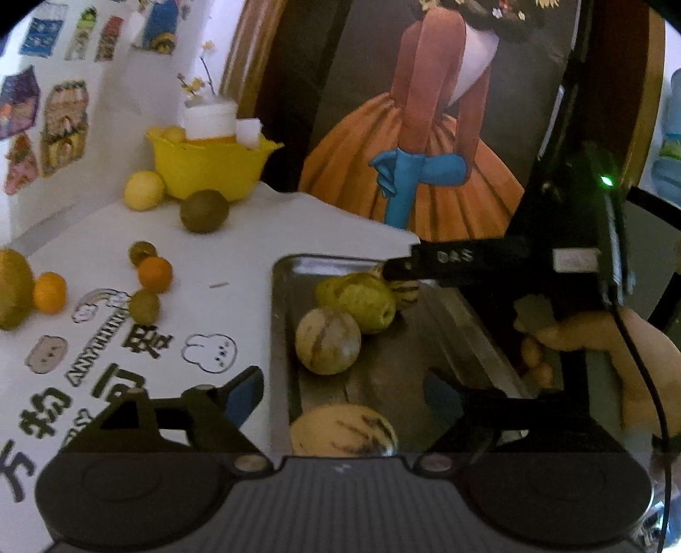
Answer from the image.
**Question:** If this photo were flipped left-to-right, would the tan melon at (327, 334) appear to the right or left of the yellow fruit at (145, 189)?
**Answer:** left

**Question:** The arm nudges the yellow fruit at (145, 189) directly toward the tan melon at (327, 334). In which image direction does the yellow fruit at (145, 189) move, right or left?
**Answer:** right

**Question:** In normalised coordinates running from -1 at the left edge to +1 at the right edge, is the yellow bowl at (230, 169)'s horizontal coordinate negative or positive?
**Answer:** negative

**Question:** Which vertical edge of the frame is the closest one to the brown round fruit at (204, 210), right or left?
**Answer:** left

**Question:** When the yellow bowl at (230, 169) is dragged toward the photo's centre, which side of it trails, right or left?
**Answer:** left

